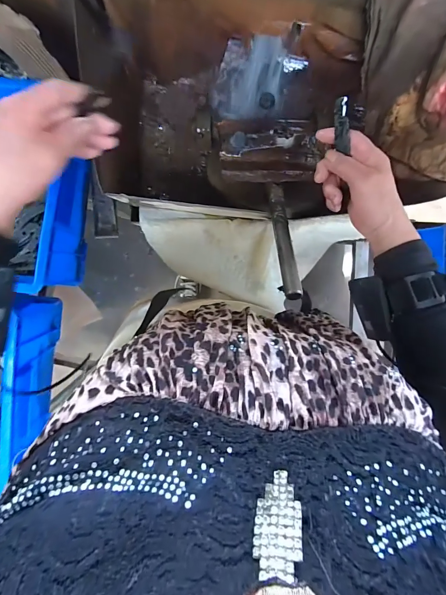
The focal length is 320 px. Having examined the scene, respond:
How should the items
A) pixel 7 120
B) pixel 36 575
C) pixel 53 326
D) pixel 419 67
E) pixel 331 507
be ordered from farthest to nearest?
1. pixel 53 326
2. pixel 419 67
3. pixel 7 120
4. pixel 331 507
5. pixel 36 575

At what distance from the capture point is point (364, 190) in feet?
1.031

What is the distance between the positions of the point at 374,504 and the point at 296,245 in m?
0.447

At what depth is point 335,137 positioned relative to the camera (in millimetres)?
340

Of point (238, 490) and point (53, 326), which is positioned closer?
point (238, 490)

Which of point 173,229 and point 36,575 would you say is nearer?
point 36,575

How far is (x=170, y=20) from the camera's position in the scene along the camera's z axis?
36.6 cm

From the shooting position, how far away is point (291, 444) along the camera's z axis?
18.7cm

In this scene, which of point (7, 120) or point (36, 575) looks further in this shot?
point (7, 120)

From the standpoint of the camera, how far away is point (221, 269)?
0.564 metres

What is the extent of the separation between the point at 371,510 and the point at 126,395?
144mm

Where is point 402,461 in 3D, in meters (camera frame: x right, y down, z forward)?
(0.108, 0.097, 0.192)

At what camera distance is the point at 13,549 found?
0.152m

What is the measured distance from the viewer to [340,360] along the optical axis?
0.218 m

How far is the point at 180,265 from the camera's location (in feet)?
1.847

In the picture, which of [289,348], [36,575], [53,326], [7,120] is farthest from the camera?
[53,326]

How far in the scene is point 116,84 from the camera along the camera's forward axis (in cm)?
47.1

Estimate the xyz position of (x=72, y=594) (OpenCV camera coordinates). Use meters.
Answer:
(-0.058, 0.114, 0.140)

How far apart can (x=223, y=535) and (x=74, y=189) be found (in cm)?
48.2

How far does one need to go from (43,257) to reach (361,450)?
452 mm

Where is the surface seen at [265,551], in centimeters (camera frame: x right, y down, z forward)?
(1.9, 11.0, 14.9)

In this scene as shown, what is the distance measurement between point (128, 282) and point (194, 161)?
784 millimetres

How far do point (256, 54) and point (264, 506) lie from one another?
503 mm
